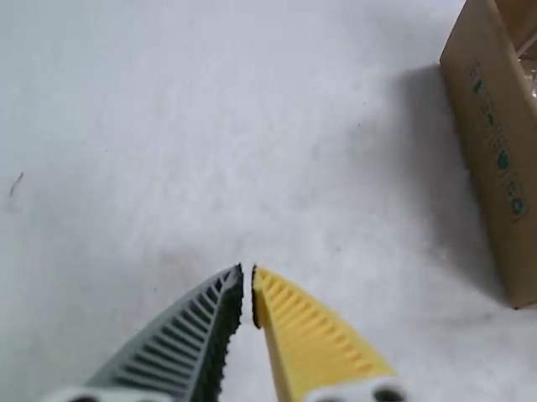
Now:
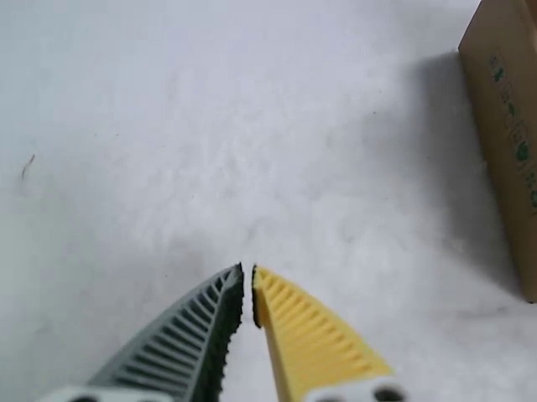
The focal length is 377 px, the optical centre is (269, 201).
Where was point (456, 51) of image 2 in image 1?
[437, 64]
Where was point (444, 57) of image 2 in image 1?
[426, 69]
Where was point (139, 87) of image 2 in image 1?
[127, 100]
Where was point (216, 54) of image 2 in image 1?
[204, 68]
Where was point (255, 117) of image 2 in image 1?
[243, 129]
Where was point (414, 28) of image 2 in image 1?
[398, 42]
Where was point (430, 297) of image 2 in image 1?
[417, 305]
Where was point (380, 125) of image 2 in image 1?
[366, 136]
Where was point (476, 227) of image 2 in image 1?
[460, 235]
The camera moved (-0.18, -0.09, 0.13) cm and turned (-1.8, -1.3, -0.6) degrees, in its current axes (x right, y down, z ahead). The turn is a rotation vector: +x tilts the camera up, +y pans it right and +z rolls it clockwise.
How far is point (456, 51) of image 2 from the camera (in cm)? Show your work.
Same point in image 1: (437, 64)
Lens distortion: small
With the camera's turn undone = (437, 64) rotated by (1.8, 1.3, 0.6) degrees = (451, 51)
Shift in x = 451 - 456 = -5 px, too small to triangulate
Estimated depth ≈ 24.6 cm
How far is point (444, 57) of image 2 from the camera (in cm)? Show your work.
Same point in image 1: (426, 69)
Lens distortion: small
With the camera's turn undone = (426, 69) rotated by (1.8, 1.3, 0.6) degrees = (440, 56)
Shift in x = 440 - 444 = -4 px, too small to triangulate
Estimated depth ≈ 24.6 cm
